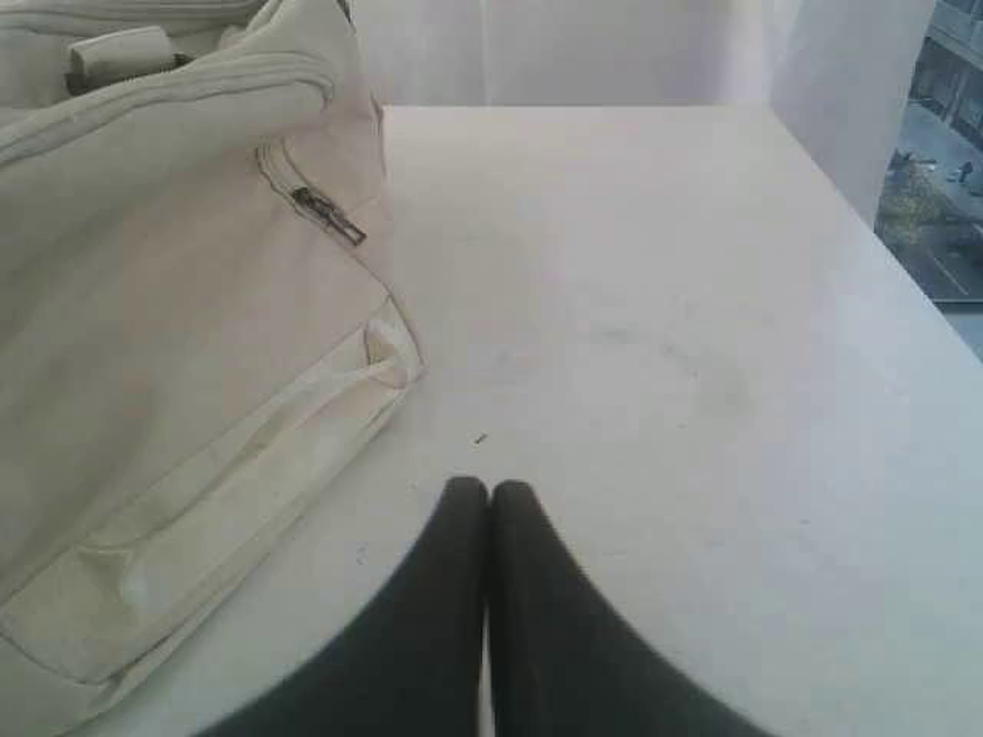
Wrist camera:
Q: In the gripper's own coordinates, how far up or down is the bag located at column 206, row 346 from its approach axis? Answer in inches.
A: Move the gripper 1.2 in down.
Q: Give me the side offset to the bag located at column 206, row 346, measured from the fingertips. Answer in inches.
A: Looks like 4.0 in left.
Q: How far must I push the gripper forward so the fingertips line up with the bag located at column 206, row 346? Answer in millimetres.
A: The bag located at column 206, row 346: 160 mm.
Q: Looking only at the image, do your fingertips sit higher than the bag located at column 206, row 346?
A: No.
